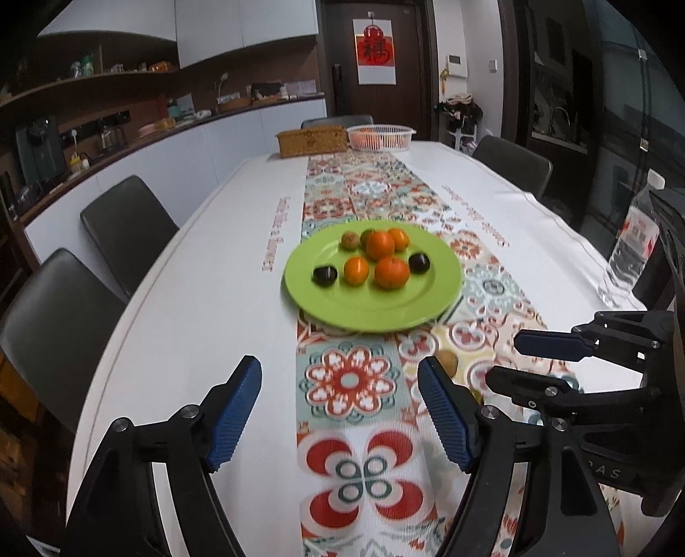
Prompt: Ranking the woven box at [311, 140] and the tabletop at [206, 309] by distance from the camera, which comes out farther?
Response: The woven box

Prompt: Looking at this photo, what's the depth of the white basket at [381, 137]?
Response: About 83.8 centimeters

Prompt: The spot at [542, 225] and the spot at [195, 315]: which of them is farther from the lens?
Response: The spot at [542, 225]

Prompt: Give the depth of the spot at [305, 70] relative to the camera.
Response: About 148.6 centimeters

